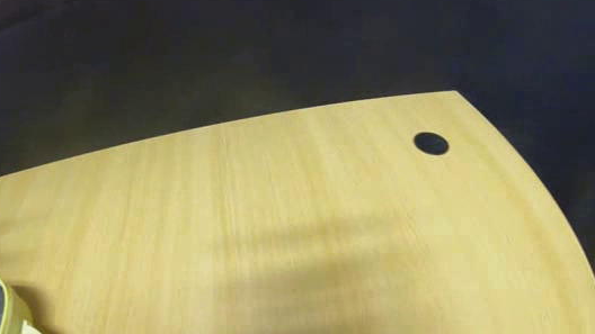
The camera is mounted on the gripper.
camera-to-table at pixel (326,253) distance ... 40.4 cm
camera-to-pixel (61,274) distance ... 38.0 cm
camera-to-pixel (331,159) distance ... 53.0 cm
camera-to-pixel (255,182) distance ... 50.0 cm
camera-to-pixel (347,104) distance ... 63.5 cm
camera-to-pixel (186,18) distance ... 42.8 cm
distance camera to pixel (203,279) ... 37.9 cm
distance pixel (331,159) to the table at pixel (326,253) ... 17.5 cm
